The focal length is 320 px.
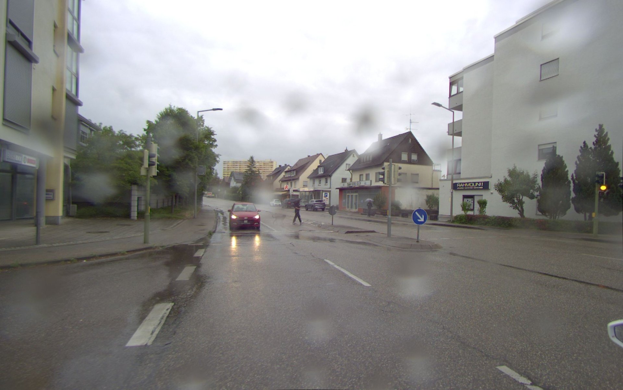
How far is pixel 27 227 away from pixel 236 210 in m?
8.86

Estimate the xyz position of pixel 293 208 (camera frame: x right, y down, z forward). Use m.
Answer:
(-1.45, 0.76, 22.95)

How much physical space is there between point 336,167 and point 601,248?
48364 mm

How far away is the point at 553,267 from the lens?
7.69m

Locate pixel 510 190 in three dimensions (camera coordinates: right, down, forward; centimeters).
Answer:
(1286, -39, 2087)

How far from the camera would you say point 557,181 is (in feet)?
60.6

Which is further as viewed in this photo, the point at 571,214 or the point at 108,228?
the point at 571,214

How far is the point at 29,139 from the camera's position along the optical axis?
11.7 m

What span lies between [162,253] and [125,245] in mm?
15143

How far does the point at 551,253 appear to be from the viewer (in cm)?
974

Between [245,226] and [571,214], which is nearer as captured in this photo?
[245,226]

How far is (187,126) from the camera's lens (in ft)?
82.1

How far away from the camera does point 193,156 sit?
24.0 m

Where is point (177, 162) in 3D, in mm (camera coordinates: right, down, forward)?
(-9957, -2462, 23227)

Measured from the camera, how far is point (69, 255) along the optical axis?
7.73 metres

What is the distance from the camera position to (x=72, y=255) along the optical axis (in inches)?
304

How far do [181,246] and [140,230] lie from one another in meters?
10.6

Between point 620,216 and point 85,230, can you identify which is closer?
point 85,230

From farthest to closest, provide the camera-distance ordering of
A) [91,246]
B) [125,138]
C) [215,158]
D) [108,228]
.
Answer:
[215,158]
[125,138]
[108,228]
[91,246]

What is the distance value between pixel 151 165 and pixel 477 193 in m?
25.8

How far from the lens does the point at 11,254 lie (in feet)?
23.5

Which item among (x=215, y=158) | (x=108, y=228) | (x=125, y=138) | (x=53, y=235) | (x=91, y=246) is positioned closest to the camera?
(x=91, y=246)

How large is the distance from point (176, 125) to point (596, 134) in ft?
87.5
